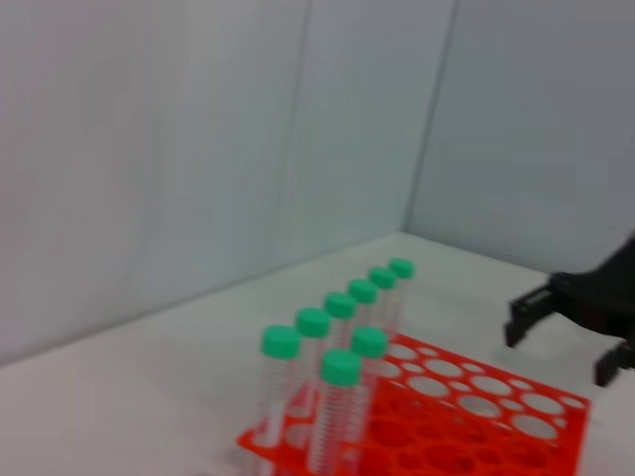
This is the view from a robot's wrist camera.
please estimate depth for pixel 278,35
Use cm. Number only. 61.7
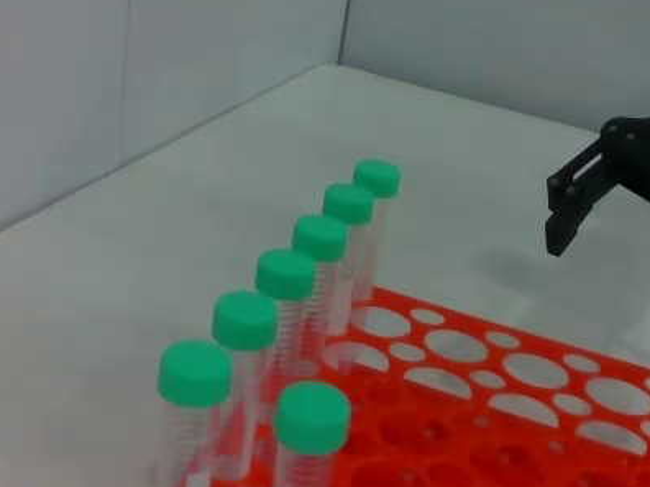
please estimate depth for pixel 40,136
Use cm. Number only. 58.1
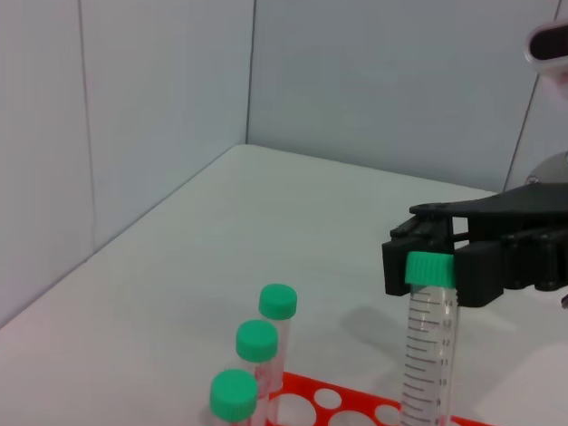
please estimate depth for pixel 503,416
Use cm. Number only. 39.8
